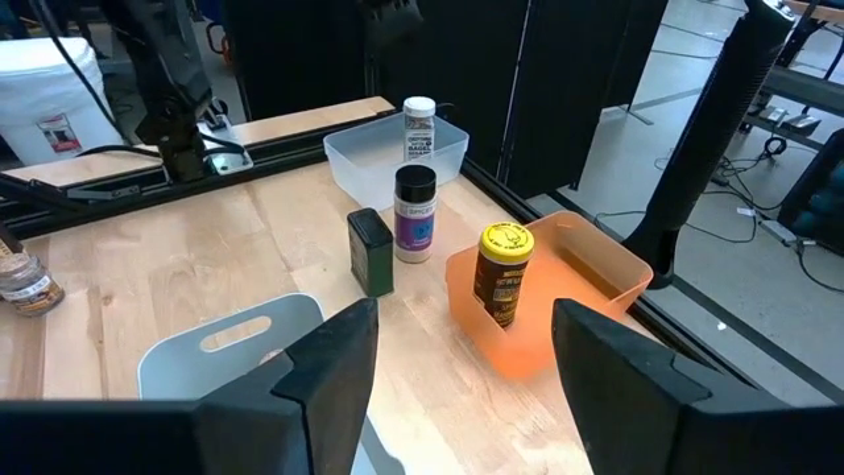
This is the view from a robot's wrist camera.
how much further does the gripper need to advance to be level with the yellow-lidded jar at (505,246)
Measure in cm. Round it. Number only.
26
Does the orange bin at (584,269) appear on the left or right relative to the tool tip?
right
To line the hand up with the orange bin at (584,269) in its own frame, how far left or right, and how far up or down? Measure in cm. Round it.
18 right, 15 down
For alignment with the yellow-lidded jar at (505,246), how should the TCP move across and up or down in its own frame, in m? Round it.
0.06 right, 0.08 down
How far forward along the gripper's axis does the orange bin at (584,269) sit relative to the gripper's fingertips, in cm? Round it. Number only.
36
